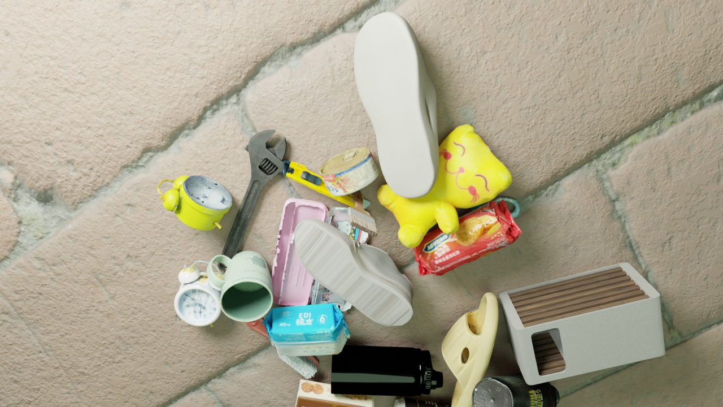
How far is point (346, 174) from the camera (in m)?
0.783
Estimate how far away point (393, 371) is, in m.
0.901
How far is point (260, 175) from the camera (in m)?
0.852
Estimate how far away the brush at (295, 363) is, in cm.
96.1
